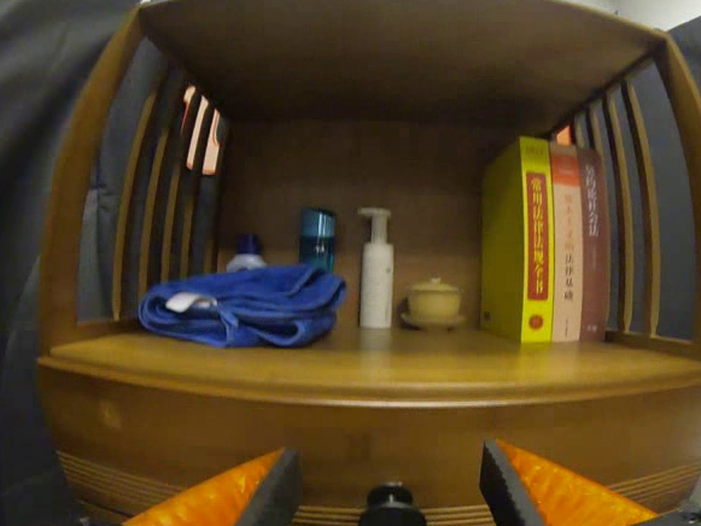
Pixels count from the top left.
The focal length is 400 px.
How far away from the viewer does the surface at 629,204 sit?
That's 39.8 cm.

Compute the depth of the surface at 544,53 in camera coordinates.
The surface at 544,53 sits about 38.7 cm away.

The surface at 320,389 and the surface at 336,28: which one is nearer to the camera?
The surface at 320,389 is in front.

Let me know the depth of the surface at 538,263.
Roughly 43.6 cm.

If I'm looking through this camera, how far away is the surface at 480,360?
It's about 31.0 cm away.

